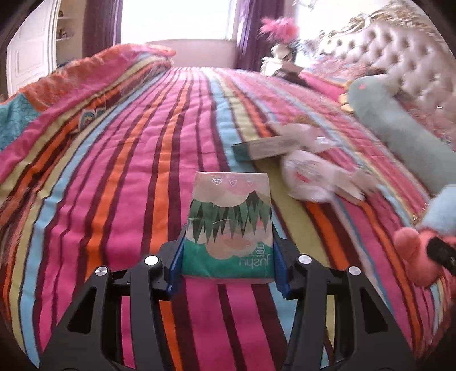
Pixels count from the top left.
Operator: Tell me if the long cardboard box is wider than 0.04 m.
A) Yes
B) No
Robot: B)
Operator: Depth of the long cardboard box from the viewer?
A) 0.207 m
B) 0.355 m
Robot: A)
Operator: Tell me how far it is between the striped bedspread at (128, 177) and the long cardboard box at (262, 147).
A) 0.370 m
B) 0.800 m
C) 0.171 m
D) 0.079 m
Robot: C)
